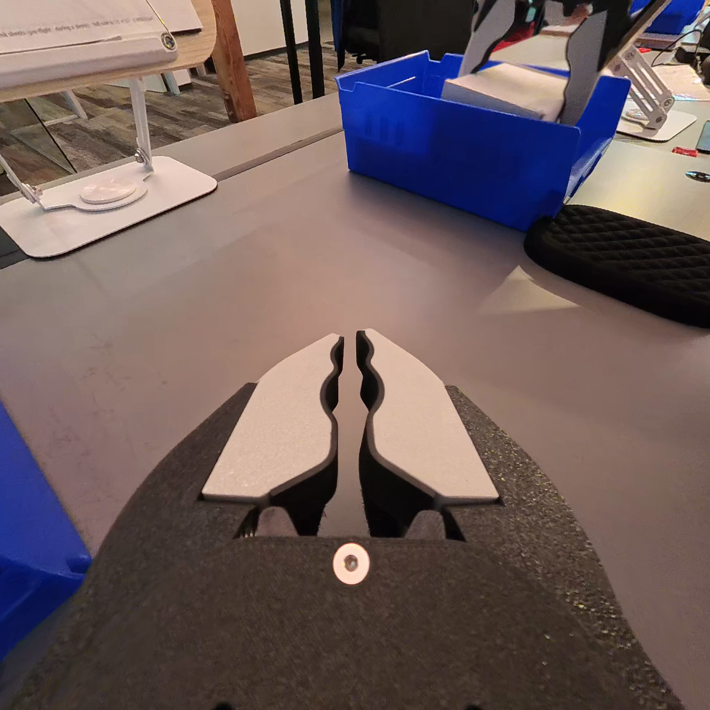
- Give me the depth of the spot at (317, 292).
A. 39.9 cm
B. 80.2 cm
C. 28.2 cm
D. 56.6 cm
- C
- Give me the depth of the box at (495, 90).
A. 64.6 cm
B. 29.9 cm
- B
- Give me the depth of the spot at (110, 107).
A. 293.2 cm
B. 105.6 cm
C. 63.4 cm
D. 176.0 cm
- A
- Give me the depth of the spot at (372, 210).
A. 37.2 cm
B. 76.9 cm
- A
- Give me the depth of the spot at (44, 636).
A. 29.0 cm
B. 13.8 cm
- B
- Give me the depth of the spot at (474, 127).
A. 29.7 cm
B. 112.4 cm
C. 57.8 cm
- A
